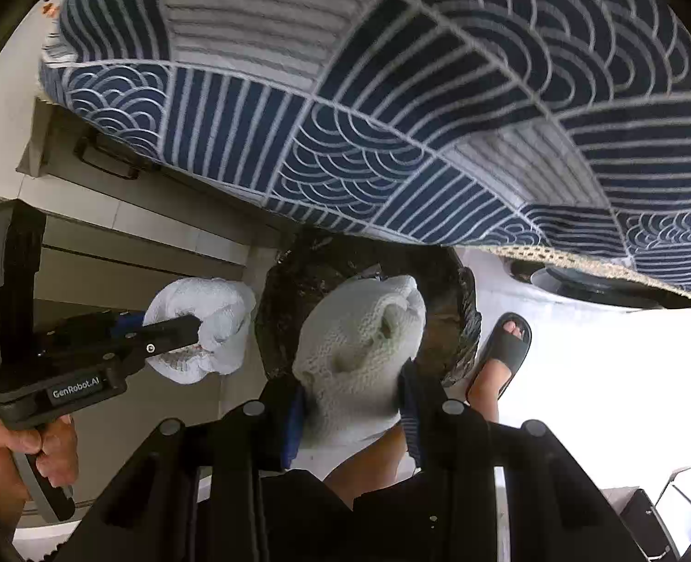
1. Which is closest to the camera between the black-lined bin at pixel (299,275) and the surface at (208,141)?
The surface at (208,141).
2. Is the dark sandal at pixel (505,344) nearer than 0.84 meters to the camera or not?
Yep.
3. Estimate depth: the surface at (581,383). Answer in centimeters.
Approximately 57.9 centimeters.
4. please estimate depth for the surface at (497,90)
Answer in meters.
Approximately 0.075 meters.
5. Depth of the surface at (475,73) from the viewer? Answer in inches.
Approximately 2.8 inches.
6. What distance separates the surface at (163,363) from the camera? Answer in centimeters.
Approximately 14.7 centimeters.
